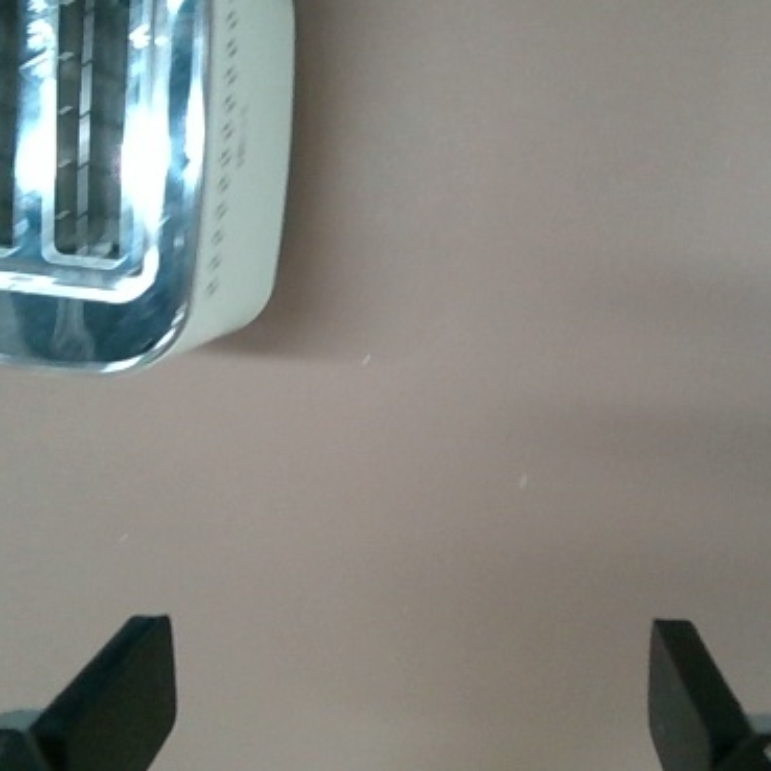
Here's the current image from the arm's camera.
The horizontal and vertical correction to target the toaster near (80, 113) is 17.9 cm to the left and 16.4 cm up.
In the pointing direction, the distance still to close between the jaws and the toaster near (80, 113) is 25.0 cm.
